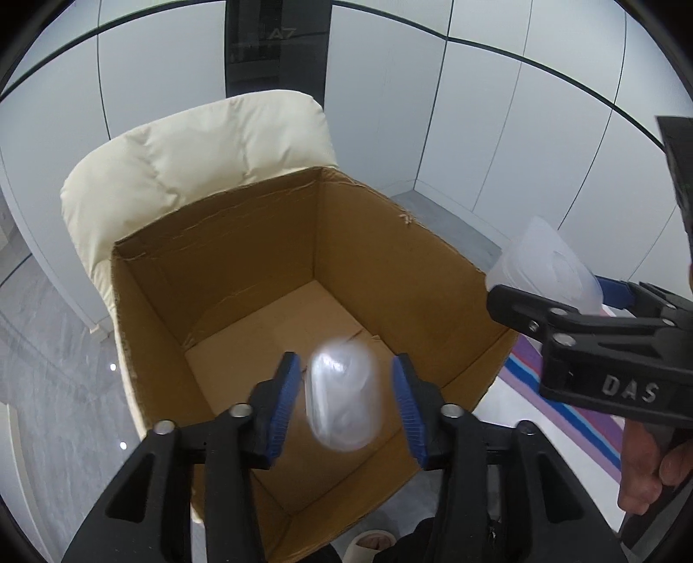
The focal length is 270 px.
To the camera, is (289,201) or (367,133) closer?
(289,201)

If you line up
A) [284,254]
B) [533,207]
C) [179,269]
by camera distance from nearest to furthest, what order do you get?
[179,269] → [284,254] → [533,207]

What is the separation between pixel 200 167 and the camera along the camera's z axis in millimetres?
361

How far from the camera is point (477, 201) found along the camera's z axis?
4.217ft

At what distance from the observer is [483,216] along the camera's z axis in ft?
4.275

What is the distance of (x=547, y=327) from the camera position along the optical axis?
0.251 feet

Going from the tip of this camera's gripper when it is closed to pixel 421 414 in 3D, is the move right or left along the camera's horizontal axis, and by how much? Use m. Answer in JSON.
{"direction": "right", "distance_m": 0.025}

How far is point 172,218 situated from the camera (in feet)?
0.738

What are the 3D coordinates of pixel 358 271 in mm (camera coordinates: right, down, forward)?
(20, -30, 365)

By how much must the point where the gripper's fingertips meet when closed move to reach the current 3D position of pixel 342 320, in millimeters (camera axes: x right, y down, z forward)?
(-2, 9, 290)

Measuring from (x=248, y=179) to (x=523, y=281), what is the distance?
18.65 inches

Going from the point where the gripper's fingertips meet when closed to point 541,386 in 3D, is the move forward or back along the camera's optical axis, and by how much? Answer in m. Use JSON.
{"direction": "back", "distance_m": 0.068}

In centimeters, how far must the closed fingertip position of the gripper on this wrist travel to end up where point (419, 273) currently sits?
17.9

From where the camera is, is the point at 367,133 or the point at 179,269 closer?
the point at 179,269

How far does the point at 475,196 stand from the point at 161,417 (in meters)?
1.555

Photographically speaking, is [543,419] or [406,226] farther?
[543,419]

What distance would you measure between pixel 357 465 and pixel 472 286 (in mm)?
251

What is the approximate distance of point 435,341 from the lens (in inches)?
12.13

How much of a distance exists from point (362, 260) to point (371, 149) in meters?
1.028

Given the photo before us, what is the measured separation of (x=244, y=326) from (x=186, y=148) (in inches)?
12.35

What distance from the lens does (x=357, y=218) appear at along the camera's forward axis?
0.313 m

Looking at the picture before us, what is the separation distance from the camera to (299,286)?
0.454m

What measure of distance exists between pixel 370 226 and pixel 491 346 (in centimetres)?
19.0

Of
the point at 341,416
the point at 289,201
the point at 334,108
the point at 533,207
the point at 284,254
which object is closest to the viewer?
the point at 341,416

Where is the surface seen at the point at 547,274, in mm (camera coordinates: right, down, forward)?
(110, -10, 114)

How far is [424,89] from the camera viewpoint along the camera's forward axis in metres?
1.031

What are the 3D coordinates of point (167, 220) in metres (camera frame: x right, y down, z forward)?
(-0.182, -0.075, 0.223)
